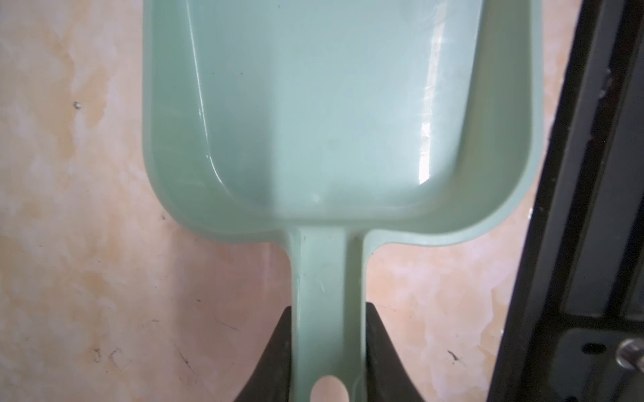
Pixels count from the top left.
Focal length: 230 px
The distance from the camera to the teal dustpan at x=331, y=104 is 0.11 meters.
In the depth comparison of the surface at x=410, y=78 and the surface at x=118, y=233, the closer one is the surface at x=410, y=78.
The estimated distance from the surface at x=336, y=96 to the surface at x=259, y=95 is 0.04 meters.
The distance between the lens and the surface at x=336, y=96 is 0.11 meters.
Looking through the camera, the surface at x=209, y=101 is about 0.11 meters away.
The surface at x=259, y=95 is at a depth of 0.11 meters.
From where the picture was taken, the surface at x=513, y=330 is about 0.12 meters away.
